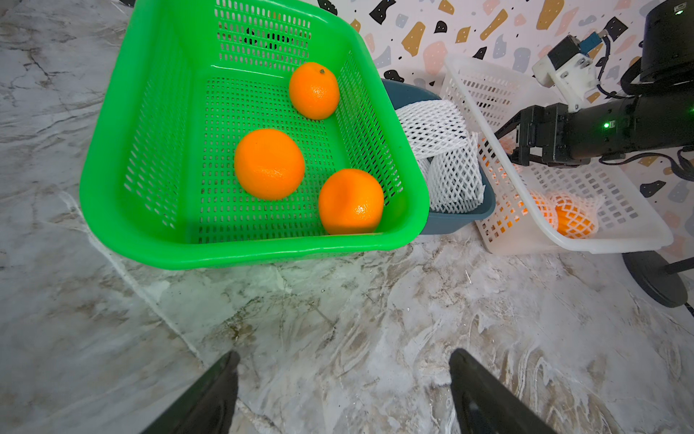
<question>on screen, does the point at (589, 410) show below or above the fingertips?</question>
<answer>Below.</answer>
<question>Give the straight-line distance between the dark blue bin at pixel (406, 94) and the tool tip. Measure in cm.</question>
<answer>39.9 cm.</answer>
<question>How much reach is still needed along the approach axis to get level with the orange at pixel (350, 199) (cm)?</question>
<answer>16.2 cm.</answer>
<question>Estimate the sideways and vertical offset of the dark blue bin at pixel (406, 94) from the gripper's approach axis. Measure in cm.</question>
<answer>Right 10.2 cm, up 8.8 cm.</answer>
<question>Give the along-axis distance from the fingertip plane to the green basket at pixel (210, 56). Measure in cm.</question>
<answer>35.0 cm.</answer>
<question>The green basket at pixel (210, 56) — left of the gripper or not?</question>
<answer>Yes.</answer>
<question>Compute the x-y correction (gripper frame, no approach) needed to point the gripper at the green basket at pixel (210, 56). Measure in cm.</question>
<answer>Left 18.8 cm, up 13.3 cm.</answer>
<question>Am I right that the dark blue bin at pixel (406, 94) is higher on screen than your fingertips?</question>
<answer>Yes.</answer>
